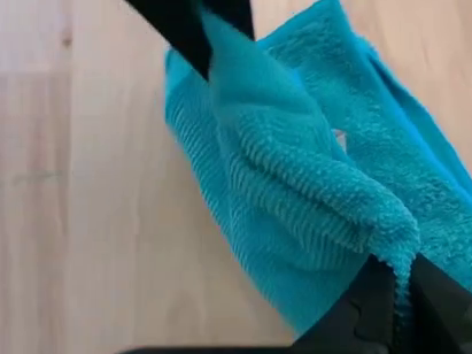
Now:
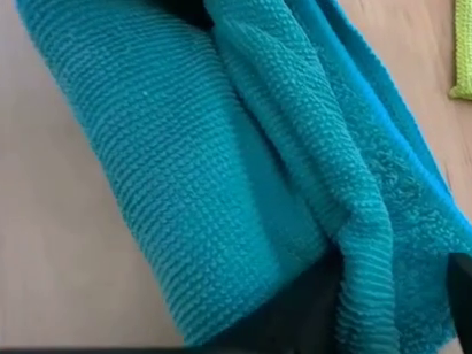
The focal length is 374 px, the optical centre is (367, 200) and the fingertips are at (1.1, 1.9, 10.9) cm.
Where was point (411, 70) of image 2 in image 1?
[464, 113]
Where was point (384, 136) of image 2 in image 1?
[431, 166]
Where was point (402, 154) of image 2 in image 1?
[446, 178]
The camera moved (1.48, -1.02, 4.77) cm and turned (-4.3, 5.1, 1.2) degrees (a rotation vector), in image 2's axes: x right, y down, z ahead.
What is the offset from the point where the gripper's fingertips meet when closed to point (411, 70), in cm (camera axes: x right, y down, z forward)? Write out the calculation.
Match in image 1: (464, 113)
Lens distortion: small
Corrected for the turn = (464, 113) rotated by (4.3, -5.1, -1.2) degrees = (429, 83)
Parallax in x = 429 - 411 = 18 px
Pixels from centre = 429 - 367 = 62 px
Depth = (focal length * move right - pixels from centre * move ahead) / parallax = (374 * 1.48 - 62 * 4.77) / 18 = (553.52 - 295.74) / 18 = 257.78 / 18 = 14.3 cm
Right of the camera = (x - centre x) * depth / focal length = (411 - 367) * 14.3 / 374 = 1.7 cm
Down from the camera = (y - centre y) * depth / focal length = (70 - 200) * 14.3 / 374 = -5.0 cm
From the fingertips = (right, down, depth) - fingertips = (1.7, -5.0, 14.3) - (1.1, 1.9, 10.9) = (0.6, -6.9, 3.4) cm
Is that point where the fingertips would close? no
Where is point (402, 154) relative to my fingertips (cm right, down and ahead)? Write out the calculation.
Match in image 1: (446, 178)
Lens distortion: small
Corrected for the turn = (446, 178) rotated by (4.3, -5.1, -1.2) degrees = (411, 149)
Parallax in x = 411 - 402 = 9 px, too small to triangulate
Depth: about 11.3 cm
Right of the camera = (x - centre x) * depth / focal length = (402 - 367) * 11.3 / 374 = 1.1 cm
Down from the camera = (y - centre y) * depth / focal length = (154 - 200) * 11.3 / 374 = -1.4 cm
From the fingertips = (right, down, depth) - fingertips = (1.1, -1.4, 11.3) - (1.1, 1.9, 10.9) = (0.0, -3.3, 0.4) cm
Is that point where the fingertips would close? no
